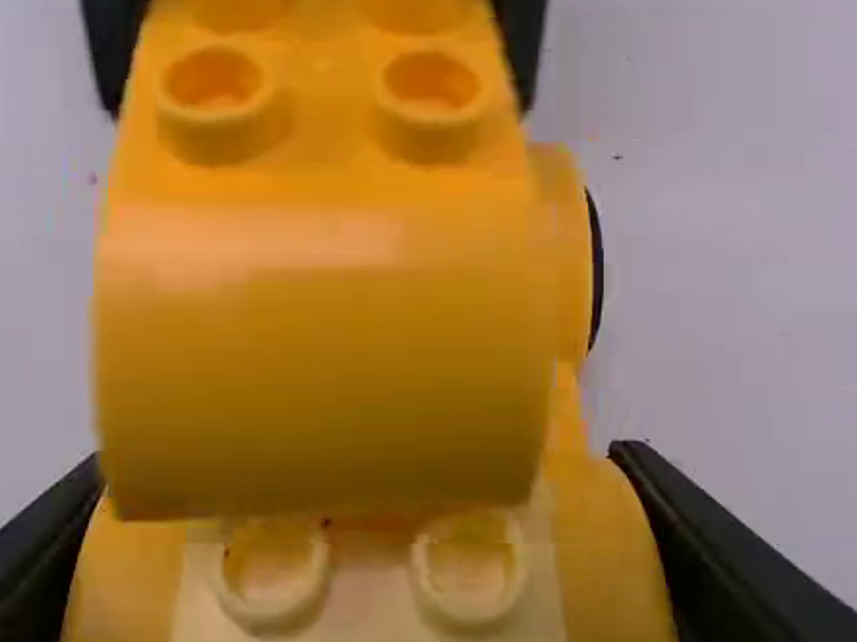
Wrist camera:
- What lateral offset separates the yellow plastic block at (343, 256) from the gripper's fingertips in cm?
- 0.3 centimetres left
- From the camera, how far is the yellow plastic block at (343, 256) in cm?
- 5.1 centimetres
